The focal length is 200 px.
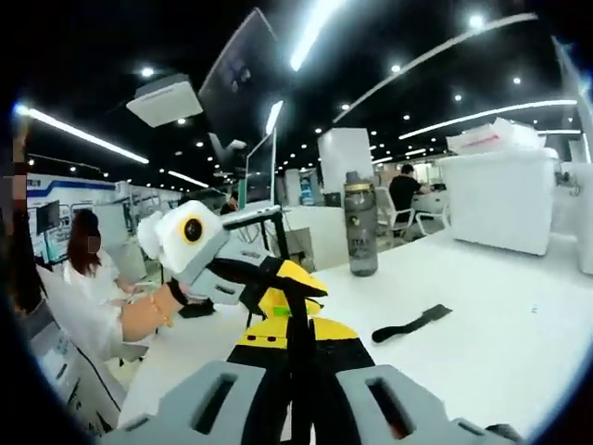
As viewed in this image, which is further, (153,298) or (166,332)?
(166,332)

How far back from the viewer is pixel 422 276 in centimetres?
36.8

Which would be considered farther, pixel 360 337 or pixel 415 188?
pixel 415 188

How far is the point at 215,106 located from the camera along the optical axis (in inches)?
28.00

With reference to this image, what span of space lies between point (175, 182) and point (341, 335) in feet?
21.838

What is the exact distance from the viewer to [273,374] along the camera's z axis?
0.051 metres

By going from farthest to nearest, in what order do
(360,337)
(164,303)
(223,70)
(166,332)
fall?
(223,70), (166,332), (360,337), (164,303)

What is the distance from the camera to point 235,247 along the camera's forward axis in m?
0.205

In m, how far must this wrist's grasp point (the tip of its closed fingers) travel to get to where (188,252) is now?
0.132

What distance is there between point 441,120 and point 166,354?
5.903m

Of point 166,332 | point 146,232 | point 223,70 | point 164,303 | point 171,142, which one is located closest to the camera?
point 146,232

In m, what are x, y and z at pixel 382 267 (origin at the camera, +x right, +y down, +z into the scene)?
(0.194, 0.114, 0.470)

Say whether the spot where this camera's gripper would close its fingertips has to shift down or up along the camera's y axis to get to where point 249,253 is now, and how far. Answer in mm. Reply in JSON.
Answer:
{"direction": "up", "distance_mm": 23}

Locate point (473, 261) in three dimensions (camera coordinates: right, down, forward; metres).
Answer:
(0.418, 0.097, 0.351)

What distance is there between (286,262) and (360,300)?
225 millimetres

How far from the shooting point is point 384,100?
3.333 metres

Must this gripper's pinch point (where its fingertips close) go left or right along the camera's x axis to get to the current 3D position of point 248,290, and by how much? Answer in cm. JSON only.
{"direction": "left", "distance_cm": 6.2}

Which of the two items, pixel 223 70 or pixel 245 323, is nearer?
pixel 245 323

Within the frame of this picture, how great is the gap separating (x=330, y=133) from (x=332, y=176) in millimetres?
1107

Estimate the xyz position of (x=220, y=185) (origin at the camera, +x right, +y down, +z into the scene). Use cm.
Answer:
(-264.0, -113.8, 550.2)

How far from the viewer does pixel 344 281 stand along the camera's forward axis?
43.5cm

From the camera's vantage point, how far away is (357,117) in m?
4.101

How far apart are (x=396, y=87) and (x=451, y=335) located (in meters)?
4.075

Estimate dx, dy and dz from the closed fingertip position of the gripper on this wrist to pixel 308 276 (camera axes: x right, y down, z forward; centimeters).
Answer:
(-1.0, -0.9, 3.9)

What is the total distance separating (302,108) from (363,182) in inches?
155.46

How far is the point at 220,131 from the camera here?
81.0cm

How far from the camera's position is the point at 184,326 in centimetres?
29.3
